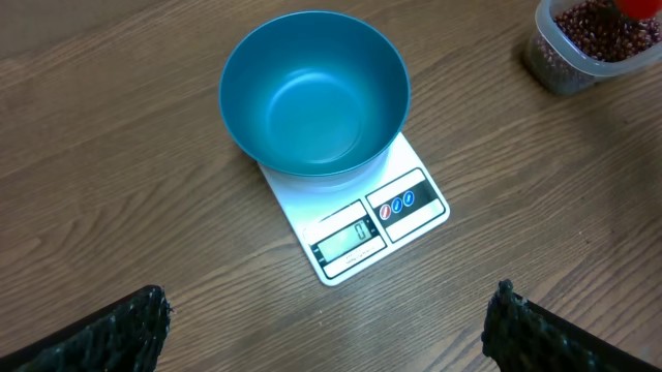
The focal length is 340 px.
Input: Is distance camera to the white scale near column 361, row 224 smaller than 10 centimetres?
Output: no
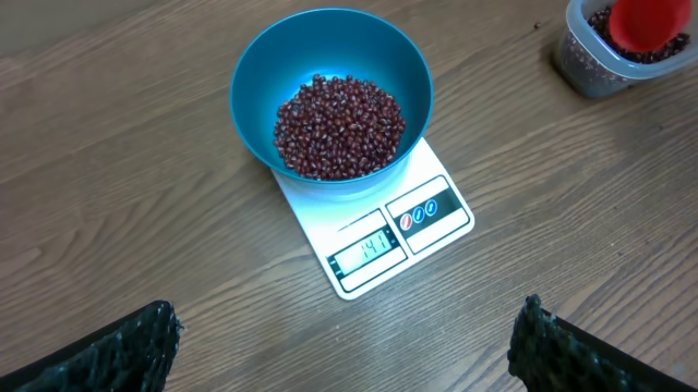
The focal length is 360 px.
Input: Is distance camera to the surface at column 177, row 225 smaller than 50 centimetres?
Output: yes
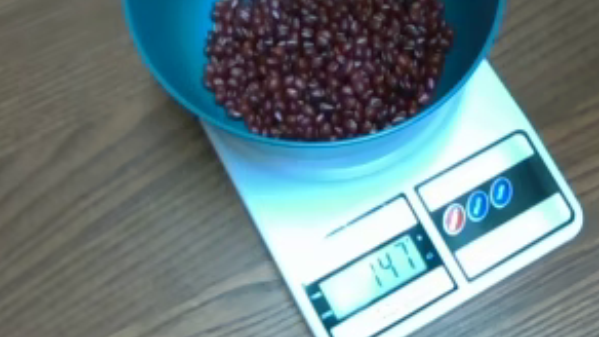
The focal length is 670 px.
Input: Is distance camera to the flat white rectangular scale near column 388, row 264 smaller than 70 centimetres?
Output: yes
